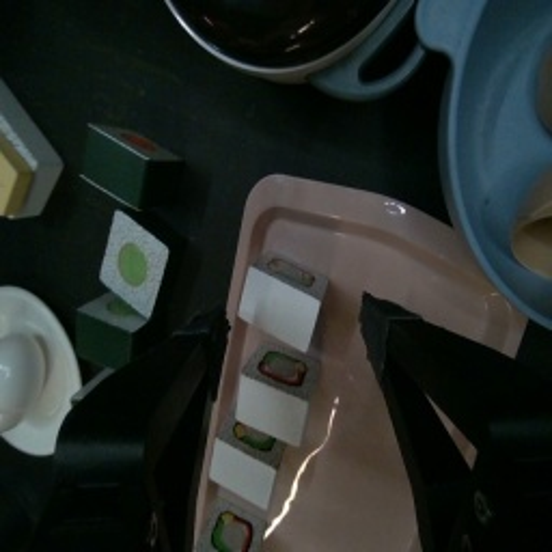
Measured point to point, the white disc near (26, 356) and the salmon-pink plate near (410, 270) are 250 mm apart.
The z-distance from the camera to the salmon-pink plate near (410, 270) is 185 mm.
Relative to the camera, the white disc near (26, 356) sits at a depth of 227 mm.
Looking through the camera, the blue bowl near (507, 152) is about 162 mm away.
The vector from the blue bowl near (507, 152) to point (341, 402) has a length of 133 mm.
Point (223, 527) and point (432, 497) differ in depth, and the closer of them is point (432, 497).
